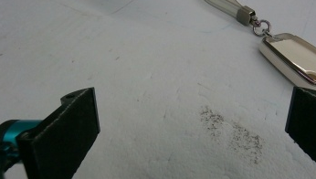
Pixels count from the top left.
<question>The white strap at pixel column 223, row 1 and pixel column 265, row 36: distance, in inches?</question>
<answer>Approximately 2.5in.</answer>
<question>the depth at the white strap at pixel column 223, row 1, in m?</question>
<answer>About 0.222m from the camera.</answer>
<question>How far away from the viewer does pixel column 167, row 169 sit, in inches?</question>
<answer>I'd estimate 5.2in.</answer>
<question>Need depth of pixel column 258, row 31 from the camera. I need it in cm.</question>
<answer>Approximately 20.4cm.</answer>
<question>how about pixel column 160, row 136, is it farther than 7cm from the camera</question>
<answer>Yes</answer>
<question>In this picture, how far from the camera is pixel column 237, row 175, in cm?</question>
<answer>Around 12.6cm.</answer>
